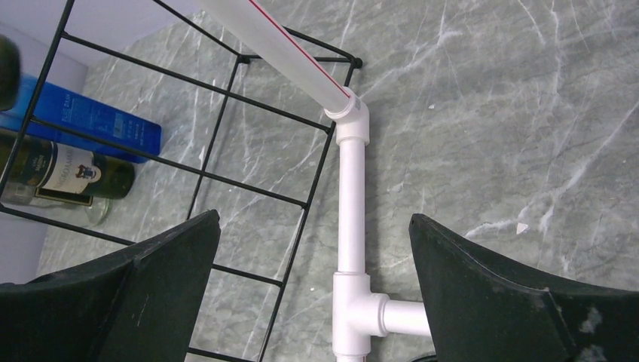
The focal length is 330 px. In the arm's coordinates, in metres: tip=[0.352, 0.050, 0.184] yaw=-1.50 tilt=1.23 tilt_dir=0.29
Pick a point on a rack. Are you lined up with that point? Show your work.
Rack: at (243, 58)
Spot straight below the gripper: (423, 250)
Gap right in the picture ≈ -0.234 m
Gap up in the picture ≈ 0.287 m
Picture right, in the arm's axes = (cos(yaw), sin(yaw)) = (cos(-1.50), sin(-1.50)) = (0.071, -0.997)
Picture up, in the arm's axes = (-sin(yaw), cos(yaw)) = (0.997, 0.071)
Move = gap right × picture right + gap up × picture up = -0.234 × (0.071, -0.997) + 0.287 × (0.997, 0.071) = (0.270, 0.254) m
Goal = tip + move = (0.352, 0.050) + (0.270, 0.254) = (0.622, 0.304) m
Distance to move = √(0.270² + 0.254²) = 0.371 m
Lined up (within 0.02 m)? 0.371 ≥ 0.02, so no
